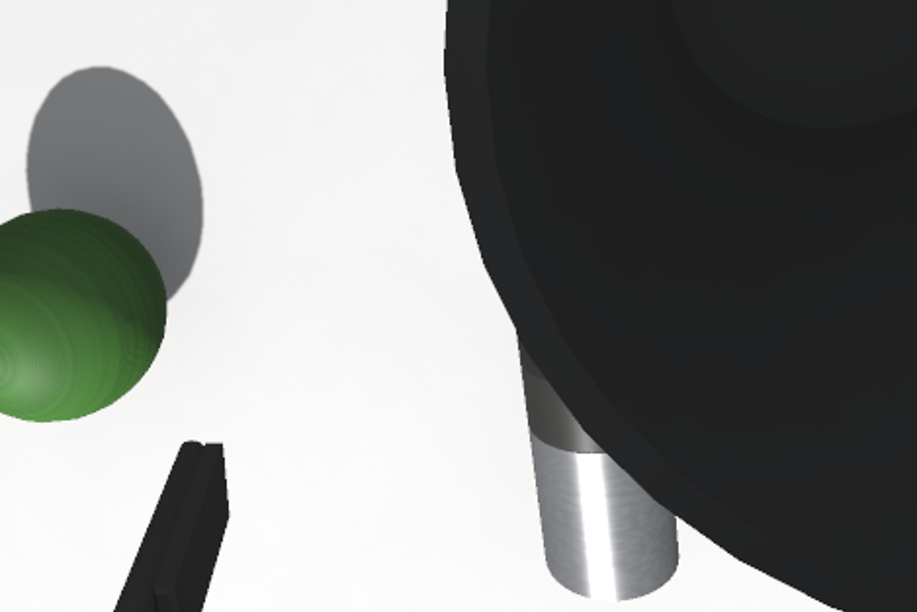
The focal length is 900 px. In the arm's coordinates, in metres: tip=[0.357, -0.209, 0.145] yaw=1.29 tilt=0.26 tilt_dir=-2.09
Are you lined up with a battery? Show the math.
Battery: pixel (593, 505)
Spot straight below the gripper: (575, 239)
Gap right in the picture ≈ 0.008 m
Gap up in the picture ≈ -0.041 m
Picture right, in the arm's axes = (cos(yaw), sin(yaw)) = (cos(1.29), sin(1.29)) = (0.277, 0.961)
Picture up, in the arm's axes = (-sin(yaw), cos(yaw)) = (-0.961, 0.277)
Move = gap right × picture right + gap up × picture up = 0.008 × (0.277, 0.961) + (-0.041) × (-0.961, 0.277) = (0.042, -0.004) m
Target = tip + move = (0.357, -0.209) + (0.042, -0.004) = (0.399, -0.213) m
Distance to move = √(0.042² + (-0.004)²) = 0.042 m
Lined up (within 0.02 m)? 0.042 ≥ 0.02, so no
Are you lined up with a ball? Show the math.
Ball: pixel (53, 315)
Spot straight below the gripper: (575, 239)
Gap right in the picture ≈ -0.090 m
Gap up in the picture ≈ -0.009 m
Picture right, in the arm's axes = (cos(yaw), sin(yaw)) = (cos(1.29), sin(1.29)) = (0.277, 0.961)
Picture up, in the arm's axes = (-sin(yaw), cos(yaw)) = (-0.961, 0.277)
Move = gap right × picture right + gap up × picture up = -0.090 × (0.277, 0.961) + (-0.009) × (-0.961, 0.277) = (-0.016, -0.089) m
Target = tip + move = (0.357, -0.209) + (-0.016, -0.089) = (0.341, -0.298) m
Distance to move = √((-0.016)² + (-0.089)²) = 0.090 m
Lined up (within 0.02 m)? 0.090 ≥ 0.02, so no
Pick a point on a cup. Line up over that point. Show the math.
Cup: pixel (783, 135)
Spot straight below the gripper: (575, 239)
Gap right in the picture ≈ 0.034 m
Gap up in the picture ≈ 0.025 m
Picture right, in the arm's axes = (cos(yaw), sin(yaw)) = (cos(1.29), sin(1.29)) = (0.277, 0.961)
Picture up, in the arm's axes = (-sin(yaw), cos(yaw)) = (-0.961, 0.277)
Move = gap right × picture right + gap up × picture up = 0.034 × (0.277, 0.961) + 0.025 × (-0.961, 0.277) = (-0.015, 0.040) m
Target = tip + move = (0.357, -0.209) + (-0.015, 0.040) = (0.342, -0.169) m
Distance to move = √((-0.015)² + 0.040²) = 0.043 m
Lined up before moving (within 0.02 m)? 0.043 ≥ 0.02, so no
